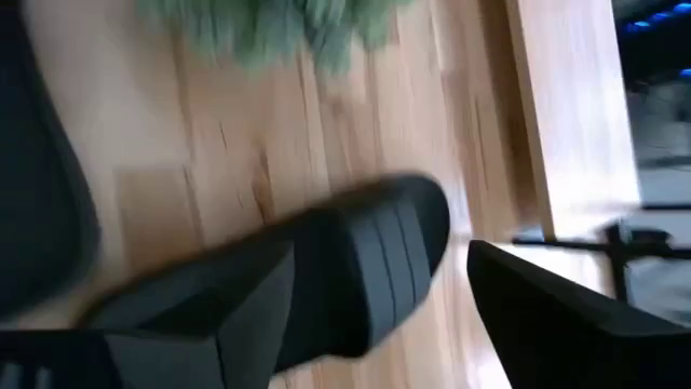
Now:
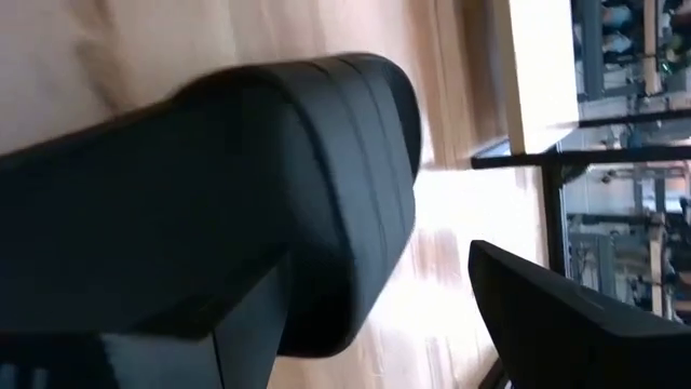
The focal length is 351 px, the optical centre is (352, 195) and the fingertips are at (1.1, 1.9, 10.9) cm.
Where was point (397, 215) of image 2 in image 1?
[410, 289]
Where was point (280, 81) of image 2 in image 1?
[340, 212]
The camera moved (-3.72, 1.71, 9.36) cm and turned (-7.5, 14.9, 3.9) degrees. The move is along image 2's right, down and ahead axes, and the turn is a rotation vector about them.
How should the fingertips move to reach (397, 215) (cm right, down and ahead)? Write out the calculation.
Match in image 1: (410, 289)
Lens distortion: small
With the camera's turn undone = (410, 289) rotated by (7.5, -14.9, -3.9) degrees = (322, 239)
Shift in x = 322 − 397 = -75 px
Pixels from centre = 322 − 352 = -30 px
Depth = (focal length × move right − pixels from centre × move ahead) ÷ shift = (351 × (-3.72) − (-30) × 9.36) ÷ (-75) = (-1305.72 − (-280.8)) ÷ (-75) = -1024.92 ÷ (-75) = 13.7 cm
Right of the camera = (x − centre x) × depth ÷ focal length = (397 − 352) × 13.7 ÷ 351 = 1.8 cm
Down from the camera = (y − centre y) × depth ÷ focal length = (215 − 195) × 13.7 ÷ 351 = 0.8 cm
Offset = (right, down, depth) − fingertips = (1.8, 0.8, 13.7) − (1.1, 1.9, 10.9) = (0.7, -1.1, 2.8) cm
Would the fingertips close on that exact spot? no
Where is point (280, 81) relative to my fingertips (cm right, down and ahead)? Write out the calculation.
Match in image 1: (340, 212)
Lens distortion: small
With the camera's turn undone = (340, 212) rotated by (7.5, -14.9, -3.9) degrees = (245, 170)
Shift in y = 170 − 81 = 89 px
Pixels from centre = 170 − 195 = -25 px
Depth = (focal length × move down − pixels from centre × move ahead) ÷ shift = (351 × 1.71 − (-25) × 9.36) ÷ 89 = (600.21 − (-234)) ÷ 89 = 834.21 ÷ 89 = 9.4 cm
Right of the camera = (x − centre x) × depth ÷ focal length = (280 − 352) × 9.4 ÷ 351 = -1.9 cm
Down from the camera = (y − centre y) × depth ÷ focal length = (81 − 195) × 9.4 ÷ 351 = -3.1 cm
Offset = (right, down, depth) − fingertips = (-1.9, -3.1, 9.4) − (1.1, 1.9, 10.9) = (-3.0, -5.0, -1.5) cm
Would the fingertips close on that exact spot? no
